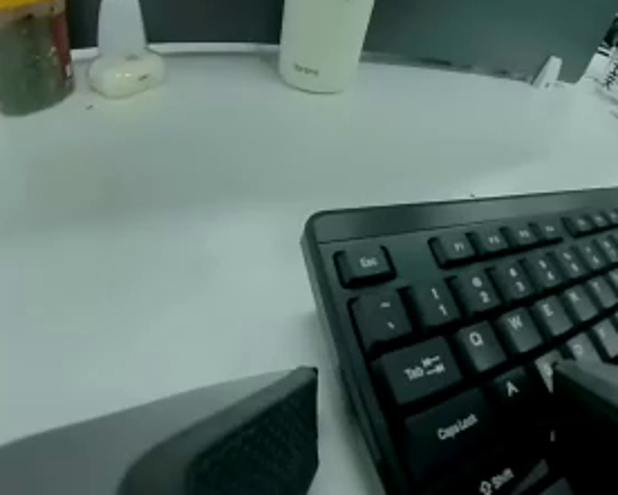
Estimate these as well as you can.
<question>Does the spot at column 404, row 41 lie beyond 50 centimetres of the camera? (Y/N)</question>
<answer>N</answer>
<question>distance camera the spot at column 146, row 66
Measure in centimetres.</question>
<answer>around 24.1 centimetres</answer>
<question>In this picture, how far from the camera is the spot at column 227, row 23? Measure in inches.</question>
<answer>around 11.2 inches</answer>
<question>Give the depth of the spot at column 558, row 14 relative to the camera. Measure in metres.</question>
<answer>around 0.335 metres</answer>
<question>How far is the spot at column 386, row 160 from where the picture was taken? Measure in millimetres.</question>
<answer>around 234 millimetres</answer>
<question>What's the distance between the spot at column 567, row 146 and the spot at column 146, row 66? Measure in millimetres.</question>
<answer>around 427 millimetres</answer>
